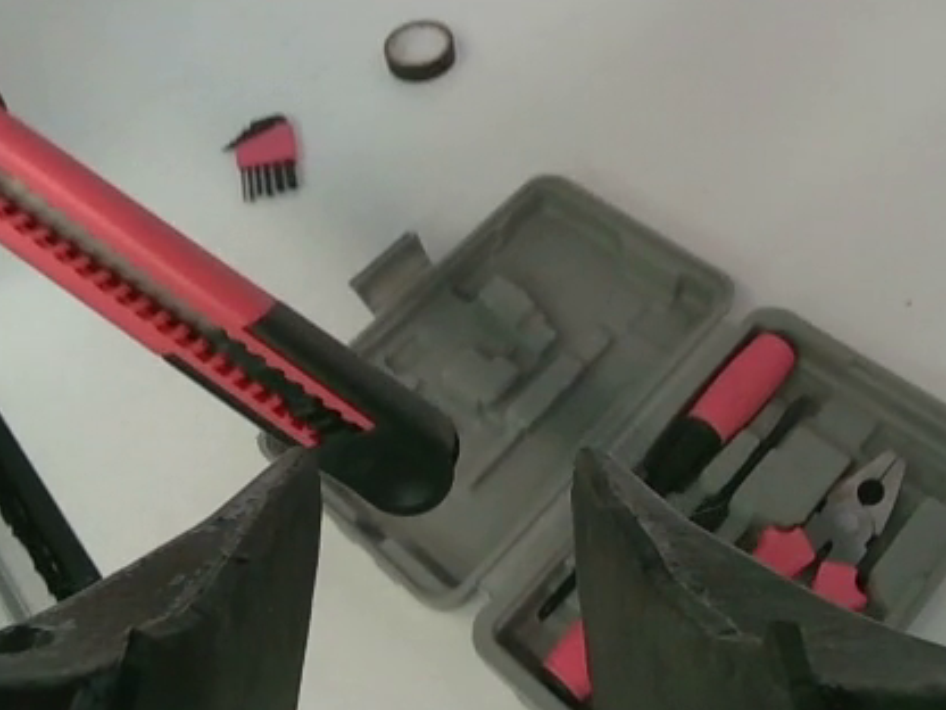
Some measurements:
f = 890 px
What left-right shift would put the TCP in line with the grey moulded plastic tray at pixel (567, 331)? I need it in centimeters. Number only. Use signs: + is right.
5.6
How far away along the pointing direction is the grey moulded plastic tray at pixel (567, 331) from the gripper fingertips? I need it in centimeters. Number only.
19.6
